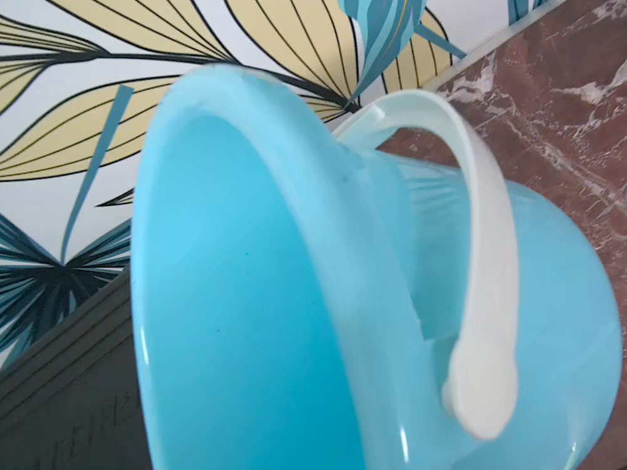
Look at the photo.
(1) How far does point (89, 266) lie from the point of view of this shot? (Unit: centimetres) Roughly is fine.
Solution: About 52 centimetres.
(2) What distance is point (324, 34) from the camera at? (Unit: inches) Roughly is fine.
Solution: About 15 inches.
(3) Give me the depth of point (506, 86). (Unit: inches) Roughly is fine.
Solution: About 14 inches.
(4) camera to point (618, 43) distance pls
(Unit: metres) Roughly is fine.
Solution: About 0.32 metres.
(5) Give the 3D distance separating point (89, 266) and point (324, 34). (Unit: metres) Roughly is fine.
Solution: About 0.35 metres.
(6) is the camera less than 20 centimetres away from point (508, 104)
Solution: No.
